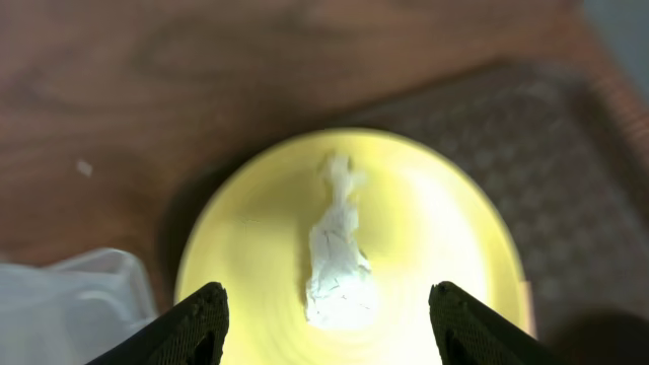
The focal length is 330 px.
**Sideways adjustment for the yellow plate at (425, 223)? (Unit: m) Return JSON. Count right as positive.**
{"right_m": 0.060}

